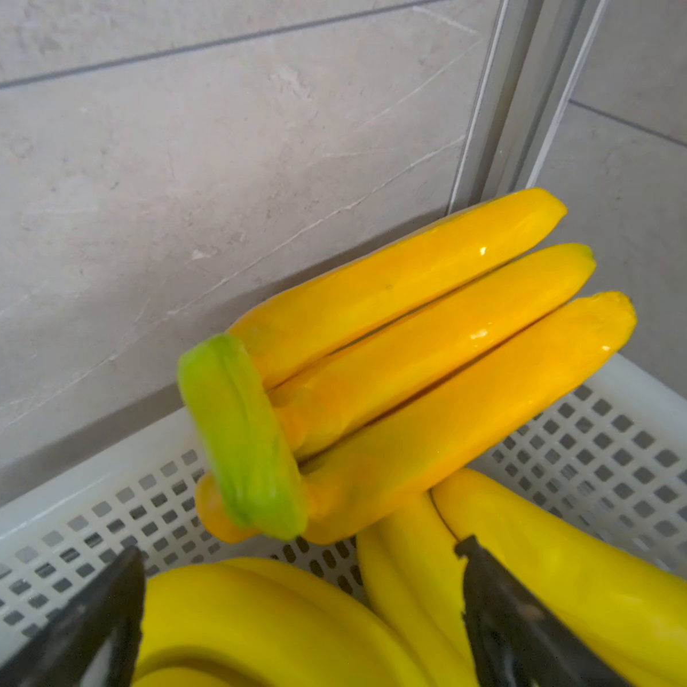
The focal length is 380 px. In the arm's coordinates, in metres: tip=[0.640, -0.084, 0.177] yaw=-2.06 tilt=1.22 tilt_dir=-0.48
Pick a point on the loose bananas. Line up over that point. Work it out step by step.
Loose bananas: pixel (256, 619)
Going straight down, the gripper lands at: (317, 622)
Offset right in the picture ≈ -0.023 m
Offset up in the picture ≈ 0.000 m
Picture right, in the arm's axes = (cos(yaw), sin(yaw)) = (cos(-2.06), sin(-2.06)) = (-0.470, -0.883)
Picture up, in the arm's axes = (-sin(yaw), cos(yaw)) = (0.883, -0.470)
Move = offset right × picture right + offset up × picture up = -0.023 × (-0.470, -0.883) + 0.000 × (0.883, -0.470) = (0.011, 0.020) m
Goal = tip + move = (0.640, -0.084) + (0.011, 0.020) = (0.651, -0.064) m
Distance to move = √(0.011² + 0.020²) = 0.023 m
Lined up before the move (within 0.02 m)? 0.023 ≥ 0.02, so no
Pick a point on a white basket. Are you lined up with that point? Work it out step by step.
White basket: pixel (673, 440)
Going straight down, the gripper lands at: (317, 622)
Offset right in the picture ≈ 0.166 m
Offset up in the picture ≈ 0.065 m
Picture right, in the arm's axes = (cos(yaw), sin(yaw)) = (cos(-2.06), sin(-2.06)) = (-0.470, -0.883)
Picture up, in the arm's axes = (-sin(yaw), cos(yaw)) = (0.883, -0.470)
Move = offset right × picture right + offset up × picture up = 0.166 × (-0.470, -0.883) + 0.065 × (0.883, -0.470) = (-0.021, -0.177) m
Goal = tip + move = (0.640, -0.084) + (-0.021, -0.177) = (0.619, -0.261) m
Distance to move = √((-0.021)² + (-0.177)²) = 0.178 m
Lined up (within 0.02 m)? 0.178 ≥ 0.02, so no
